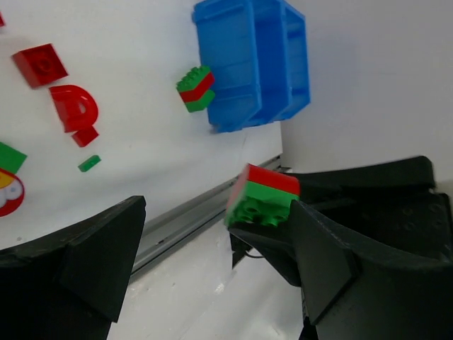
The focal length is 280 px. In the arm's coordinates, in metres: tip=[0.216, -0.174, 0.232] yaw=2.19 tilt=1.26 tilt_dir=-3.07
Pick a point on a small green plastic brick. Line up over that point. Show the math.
Small green plastic brick: pixel (93, 159)
Spot straight below the gripper: (26, 197)
Error right in the picture ≈ 0.064 m
Error up in the picture ≈ 0.043 m
Picture right, in the arm's axes = (cos(yaw), sin(yaw)) = (cos(2.19), sin(2.19)) = (-0.580, 0.814)
Picture up, in the arm's axes = (-sin(yaw), cos(yaw)) = (-0.814, -0.580)
Move = error right * picture right + error up * picture up = 0.064 * (-0.580, 0.814) + 0.043 * (-0.814, -0.580) = (-0.072, 0.027) m
Goal = tip + move = (0.216, -0.174) + (-0.072, 0.027) = (0.144, -0.147) m
Length of the move = sqrt((-0.072)^2 + 0.027^2) = 0.077 m
Lined up already (within 0.02 m)? 0.077 >= 0.02, so no
